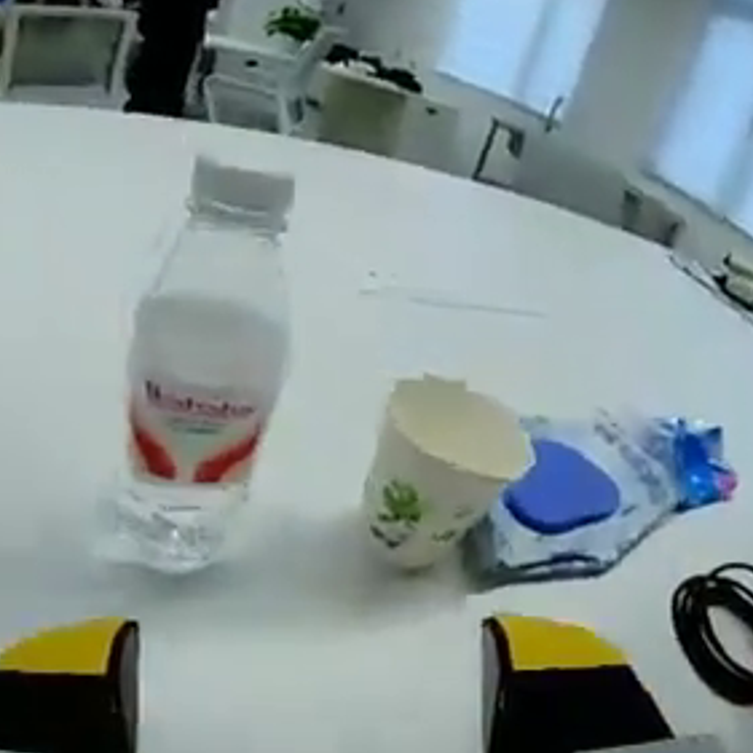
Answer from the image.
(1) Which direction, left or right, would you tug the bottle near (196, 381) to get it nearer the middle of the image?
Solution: Right.
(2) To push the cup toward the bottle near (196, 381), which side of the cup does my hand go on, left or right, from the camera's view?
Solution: Right.
